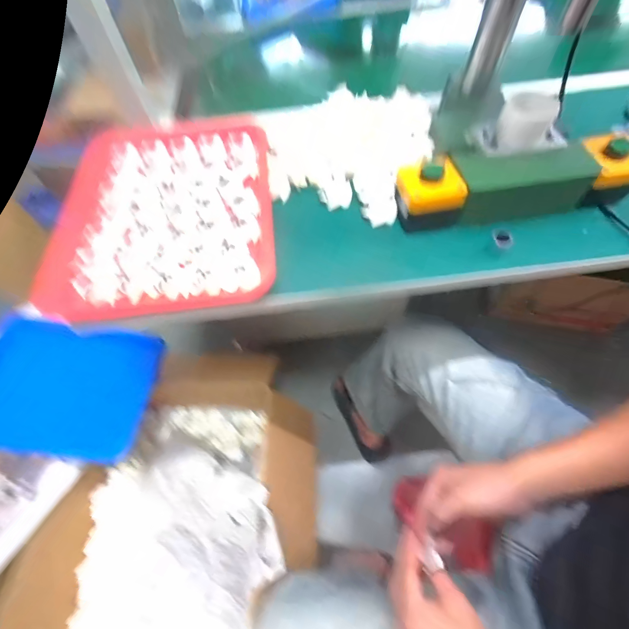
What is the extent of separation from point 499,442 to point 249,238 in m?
0.464

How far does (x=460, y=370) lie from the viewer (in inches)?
20.86

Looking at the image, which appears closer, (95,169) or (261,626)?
(261,626)

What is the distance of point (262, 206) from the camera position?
438mm

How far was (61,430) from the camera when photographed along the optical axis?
2.487ft

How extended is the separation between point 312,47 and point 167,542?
1226mm

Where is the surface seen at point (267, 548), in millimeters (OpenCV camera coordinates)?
(-71, 356, 502)

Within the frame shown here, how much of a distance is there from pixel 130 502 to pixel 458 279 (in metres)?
0.828

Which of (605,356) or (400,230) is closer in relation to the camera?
(400,230)

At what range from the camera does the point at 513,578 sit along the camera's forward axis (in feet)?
1.227

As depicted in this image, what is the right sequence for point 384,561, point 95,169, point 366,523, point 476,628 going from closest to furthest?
point 476,628
point 95,169
point 384,561
point 366,523

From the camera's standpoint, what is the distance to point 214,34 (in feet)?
2.725

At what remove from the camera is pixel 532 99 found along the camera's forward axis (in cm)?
36.7

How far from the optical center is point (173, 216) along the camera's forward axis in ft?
1.422

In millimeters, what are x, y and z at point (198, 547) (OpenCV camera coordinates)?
(-223, 447, 633)

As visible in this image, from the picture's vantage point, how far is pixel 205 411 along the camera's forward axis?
841 mm

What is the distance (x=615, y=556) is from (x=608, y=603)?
0.044m

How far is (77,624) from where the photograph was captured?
0.646m

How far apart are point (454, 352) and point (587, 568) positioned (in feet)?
0.964

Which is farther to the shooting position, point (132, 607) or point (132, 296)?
point (132, 607)

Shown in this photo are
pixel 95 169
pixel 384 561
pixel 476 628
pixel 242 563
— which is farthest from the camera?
pixel 384 561

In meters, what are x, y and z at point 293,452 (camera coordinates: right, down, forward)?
(-0.044, 0.292, 0.698)

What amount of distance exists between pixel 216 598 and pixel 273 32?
4.216 ft
